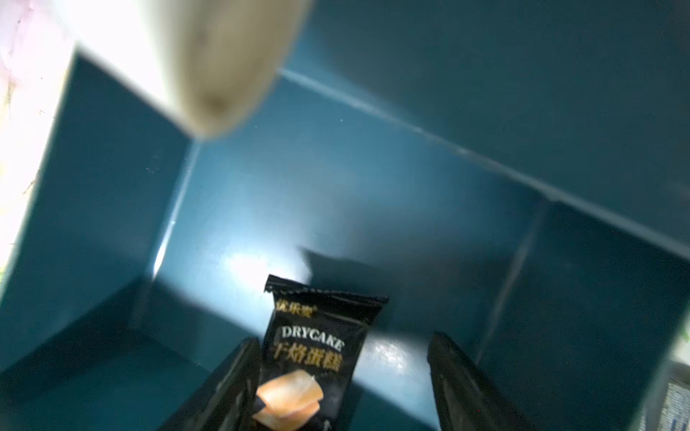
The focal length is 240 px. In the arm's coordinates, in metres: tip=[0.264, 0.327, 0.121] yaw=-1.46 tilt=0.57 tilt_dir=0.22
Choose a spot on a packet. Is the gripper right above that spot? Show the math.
Packet: pixel (320, 324)
Going straight down, the gripper lands at: (344, 339)
Error right in the picture ≈ -0.010 m
Error up in the picture ≈ 0.006 m
Picture right, in the arm's axes = (cos(yaw), sin(yaw)) = (cos(-1.46), sin(-1.46)) = (0.111, -0.994)
Picture up, in the arm's axes = (-sin(yaw), cos(yaw)) = (0.994, 0.111)
Move = error right · picture right + error up · picture up = -0.010 · (0.111, -0.994) + 0.006 · (0.994, 0.111) = (0.005, 0.011) m
New position = tip + move = (0.264, 0.327) + (0.005, 0.011) = (0.269, 0.338) m
Length of the move = √(0.005² + 0.011²) = 0.012 m
Lined up (within 0.02 m)? 0.012 < 0.02, so yes
